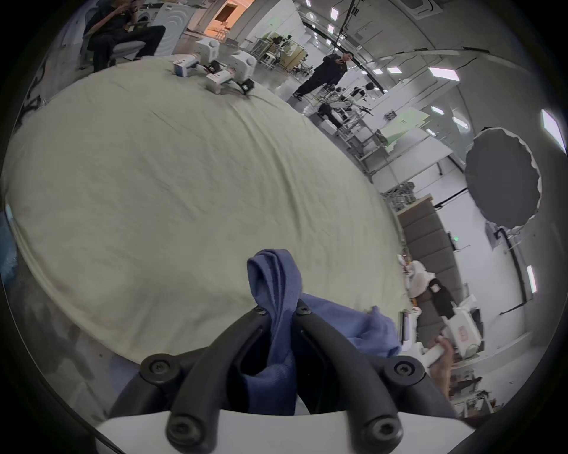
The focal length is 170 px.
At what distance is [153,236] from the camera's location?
19.0 cm

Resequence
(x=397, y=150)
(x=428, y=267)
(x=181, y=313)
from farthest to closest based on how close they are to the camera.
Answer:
(x=397, y=150), (x=428, y=267), (x=181, y=313)

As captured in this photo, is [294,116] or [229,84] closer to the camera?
[229,84]

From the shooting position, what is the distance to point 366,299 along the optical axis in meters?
0.46

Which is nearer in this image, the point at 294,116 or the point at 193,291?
the point at 193,291

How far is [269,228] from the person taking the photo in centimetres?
33.3

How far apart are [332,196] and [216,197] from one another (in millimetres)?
428

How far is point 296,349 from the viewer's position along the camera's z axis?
80 mm

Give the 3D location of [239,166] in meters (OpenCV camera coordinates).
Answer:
(-0.102, -0.138, 0.353)

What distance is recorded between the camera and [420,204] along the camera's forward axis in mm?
1105

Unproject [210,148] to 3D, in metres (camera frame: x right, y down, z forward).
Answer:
(-0.163, -0.175, 0.322)

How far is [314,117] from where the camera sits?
3.05 meters

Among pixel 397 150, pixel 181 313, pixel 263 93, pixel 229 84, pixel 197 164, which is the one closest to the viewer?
pixel 181 313

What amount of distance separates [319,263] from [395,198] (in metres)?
4.56

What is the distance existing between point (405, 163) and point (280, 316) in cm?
361.7

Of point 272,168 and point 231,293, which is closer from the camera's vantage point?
point 231,293

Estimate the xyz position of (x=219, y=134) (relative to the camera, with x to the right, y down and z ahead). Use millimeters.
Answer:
(-162, -231, 357)

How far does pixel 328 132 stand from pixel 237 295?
354.0cm

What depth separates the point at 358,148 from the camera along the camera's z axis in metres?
4.11

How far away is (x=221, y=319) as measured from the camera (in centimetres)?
20.5

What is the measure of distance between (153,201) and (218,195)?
11.7cm

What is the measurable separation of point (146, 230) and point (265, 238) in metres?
0.20

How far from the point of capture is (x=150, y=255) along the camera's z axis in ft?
0.58
